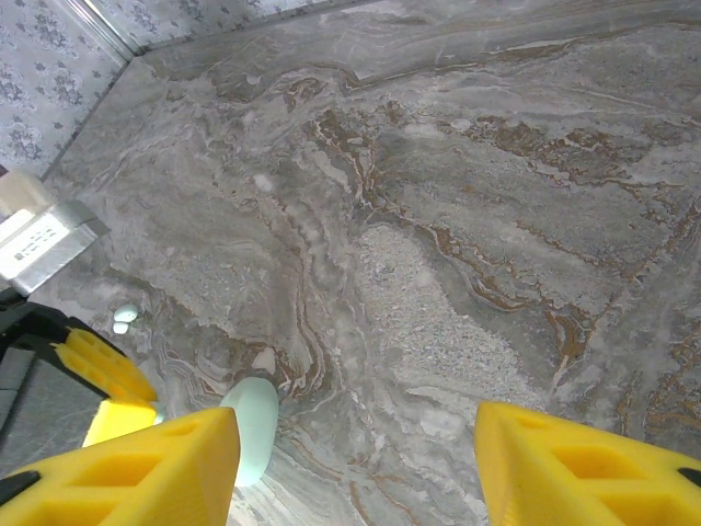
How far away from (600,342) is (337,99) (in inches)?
12.58

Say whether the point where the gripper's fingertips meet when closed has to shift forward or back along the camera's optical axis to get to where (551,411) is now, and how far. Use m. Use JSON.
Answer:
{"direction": "forward", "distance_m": 0.125}

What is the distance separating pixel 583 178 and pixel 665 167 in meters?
0.044

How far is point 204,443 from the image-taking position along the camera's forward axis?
7.5 centimetres

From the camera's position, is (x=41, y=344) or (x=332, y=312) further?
(x=332, y=312)

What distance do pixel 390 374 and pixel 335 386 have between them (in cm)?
3.8

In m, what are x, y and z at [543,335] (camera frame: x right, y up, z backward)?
(0.107, -0.040, -0.237)

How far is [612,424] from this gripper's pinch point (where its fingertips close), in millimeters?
173

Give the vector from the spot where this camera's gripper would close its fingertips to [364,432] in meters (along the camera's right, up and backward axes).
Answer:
(0.006, -0.065, -0.161)

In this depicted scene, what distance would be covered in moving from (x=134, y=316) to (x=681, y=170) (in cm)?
42.8

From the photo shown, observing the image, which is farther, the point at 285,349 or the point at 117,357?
the point at 285,349

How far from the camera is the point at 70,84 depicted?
0.703m

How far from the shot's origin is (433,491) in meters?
0.224

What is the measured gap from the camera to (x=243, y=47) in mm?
565

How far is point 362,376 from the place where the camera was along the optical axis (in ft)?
0.892

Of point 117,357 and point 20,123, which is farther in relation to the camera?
point 20,123

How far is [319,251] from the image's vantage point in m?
0.337

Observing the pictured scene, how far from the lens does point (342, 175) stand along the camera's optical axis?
0.367 m

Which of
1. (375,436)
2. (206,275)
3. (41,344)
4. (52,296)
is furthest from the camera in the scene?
(52,296)

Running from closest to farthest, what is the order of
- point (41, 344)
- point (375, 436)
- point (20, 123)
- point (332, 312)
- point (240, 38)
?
1. point (41, 344)
2. point (375, 436)
3. point (332, 312)
4. point (240, 38)
5. point (20, 123)

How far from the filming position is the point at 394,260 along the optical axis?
30.3 cm

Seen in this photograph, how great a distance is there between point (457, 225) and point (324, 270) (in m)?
0.103

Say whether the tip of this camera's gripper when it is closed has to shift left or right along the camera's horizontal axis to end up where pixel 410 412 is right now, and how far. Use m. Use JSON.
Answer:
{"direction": "right", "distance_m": 0.033}

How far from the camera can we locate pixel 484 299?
0.859 feet

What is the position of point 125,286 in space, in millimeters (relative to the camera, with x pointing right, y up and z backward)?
(-225, -23, -422)

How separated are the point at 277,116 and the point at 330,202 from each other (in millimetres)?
152

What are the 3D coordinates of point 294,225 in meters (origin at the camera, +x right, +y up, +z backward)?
(-0.049, 0.032, -0.363)
